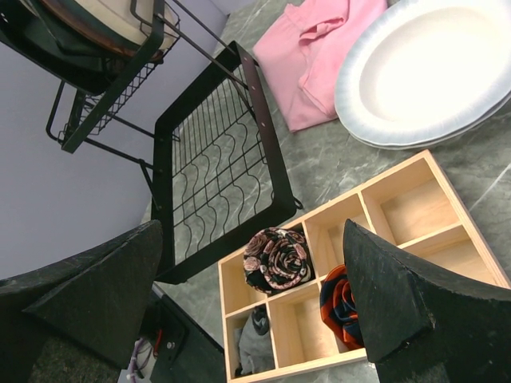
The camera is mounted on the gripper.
[INFO] forward gap from fingertips along the gripper's axis to the white plate at 428,68: 27 centimeters
[INFO] the white plate at 428,68 offset from gripper (L/R): Right by 20 centimeters
